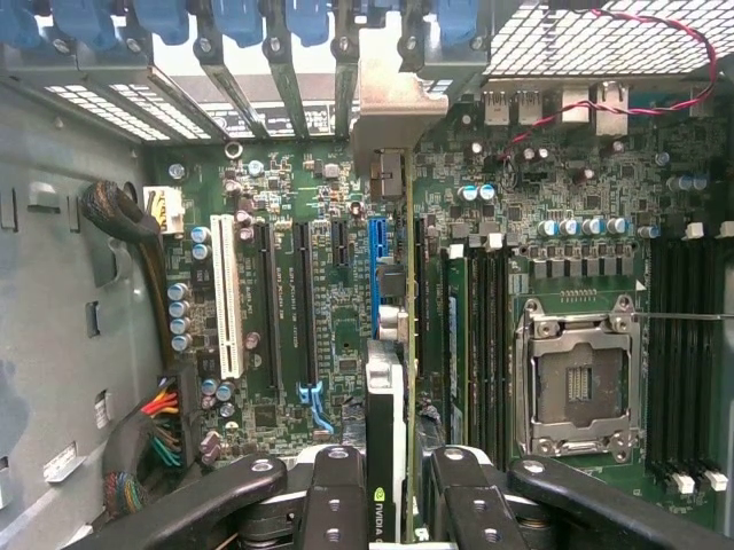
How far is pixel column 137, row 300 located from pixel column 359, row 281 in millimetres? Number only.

114

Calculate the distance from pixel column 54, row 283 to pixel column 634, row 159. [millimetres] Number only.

288

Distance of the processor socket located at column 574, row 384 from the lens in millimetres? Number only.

261

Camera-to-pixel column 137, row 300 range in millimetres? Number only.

224

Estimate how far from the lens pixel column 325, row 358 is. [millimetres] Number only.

252

